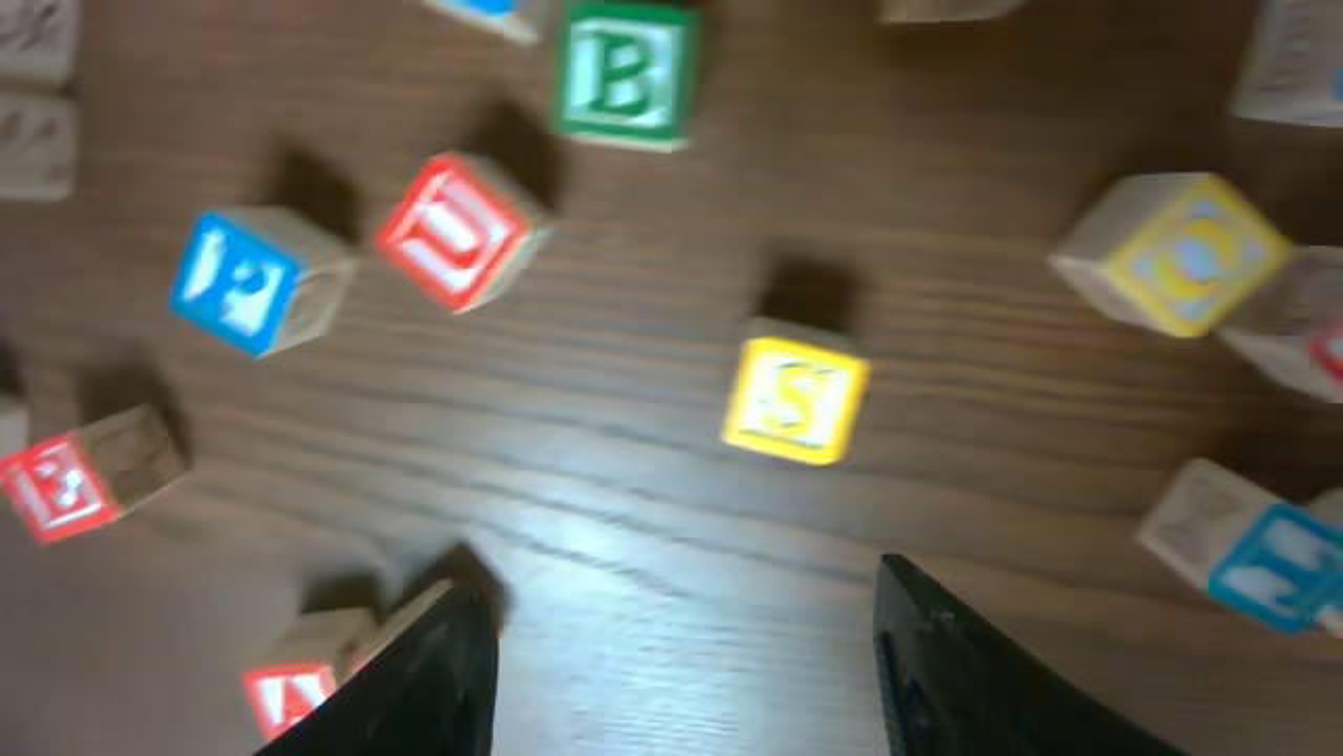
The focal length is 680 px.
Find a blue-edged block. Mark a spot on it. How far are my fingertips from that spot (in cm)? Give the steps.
Where the fingertips would meet: at (663, 625), depth ~ 9.5 cm
Blue-edged block: at (1274, 578), depth ~ 17.8 cm
Ahead = object depth - fingertip depth = 17.8 - 9.5 = 8.3 cm
Right of the fingertips ~ 16.1 cm
Down from the fingertips ~ 1.9 cm
Total distance = sqrt(ahead**2 + right**2 + down**2) = sqrt(8.3**2 + 16.1**2 + 1.9**2) = 18.2 cm
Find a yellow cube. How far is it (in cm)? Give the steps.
Location: (804, 370)
Opposite edges: (738, 378), (856, 408)
Apparent size = sqrt((856 - 738)**2 + (408 - 378)**2) = 122 px
True size ~ 3.1 cm
Depth = focal length * true size / apparent size = 680 * 3.1 / 122 = 17.3 cm
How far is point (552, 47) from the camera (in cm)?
18.8
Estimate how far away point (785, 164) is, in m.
0.19
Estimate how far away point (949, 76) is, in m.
0.18
